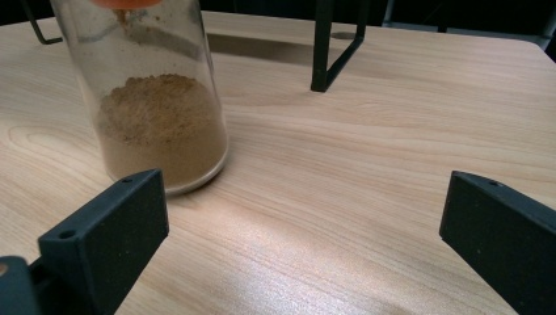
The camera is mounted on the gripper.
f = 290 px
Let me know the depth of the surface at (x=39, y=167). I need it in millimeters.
145 millimeters
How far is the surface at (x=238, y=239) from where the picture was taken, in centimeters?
11.0 centimeters
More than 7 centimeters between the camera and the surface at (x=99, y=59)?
yes
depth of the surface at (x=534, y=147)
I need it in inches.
6.4 inches
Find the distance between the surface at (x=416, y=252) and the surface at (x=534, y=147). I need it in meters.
0.118 meters
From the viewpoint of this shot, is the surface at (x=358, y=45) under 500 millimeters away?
yes
